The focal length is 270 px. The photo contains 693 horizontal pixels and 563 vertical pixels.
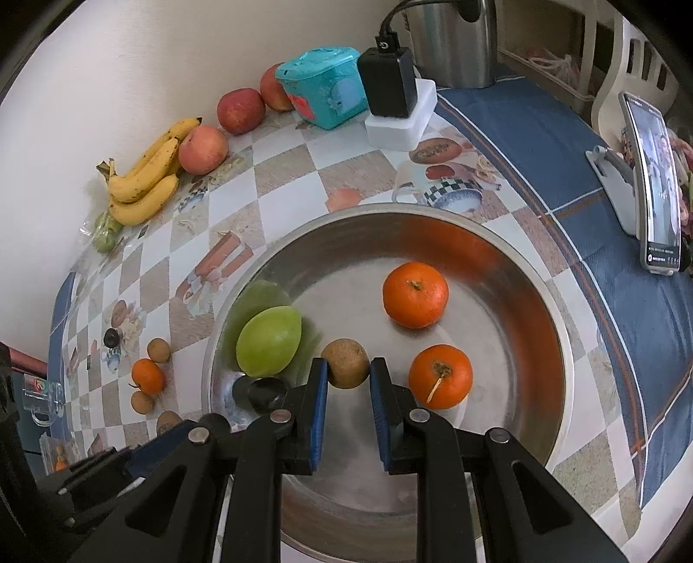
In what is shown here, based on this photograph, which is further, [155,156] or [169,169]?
[169,169]

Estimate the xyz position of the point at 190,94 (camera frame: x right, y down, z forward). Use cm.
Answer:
(-25.5, -33.6, 28.6)

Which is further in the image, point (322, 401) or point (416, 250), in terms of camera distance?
point (416, 250)

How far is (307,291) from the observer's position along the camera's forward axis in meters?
0.197

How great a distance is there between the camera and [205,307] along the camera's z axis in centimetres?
22.7

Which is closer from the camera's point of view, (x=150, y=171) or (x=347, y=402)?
(x=347, y=402)

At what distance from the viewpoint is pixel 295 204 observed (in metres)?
0.234

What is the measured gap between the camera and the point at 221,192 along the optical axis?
277mm

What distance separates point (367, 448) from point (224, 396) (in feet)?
0.346

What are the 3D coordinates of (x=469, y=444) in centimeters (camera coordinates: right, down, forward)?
(3.9, 4.6, 6.8)

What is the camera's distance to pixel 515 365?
0.454 feet

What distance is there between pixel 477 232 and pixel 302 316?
0.134 meters

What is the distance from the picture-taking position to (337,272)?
195mm

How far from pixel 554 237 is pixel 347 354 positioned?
18.4 cm

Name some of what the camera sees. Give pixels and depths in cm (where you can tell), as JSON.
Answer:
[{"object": "small brown fruit", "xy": [345, 363], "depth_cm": 12.3}, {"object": "stand", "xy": [619, 193]}, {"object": "green fruit", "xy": [269, 341], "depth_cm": 16.1}]

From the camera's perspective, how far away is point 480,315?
0.158m

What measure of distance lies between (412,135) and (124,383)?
426 mm

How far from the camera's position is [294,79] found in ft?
0.654
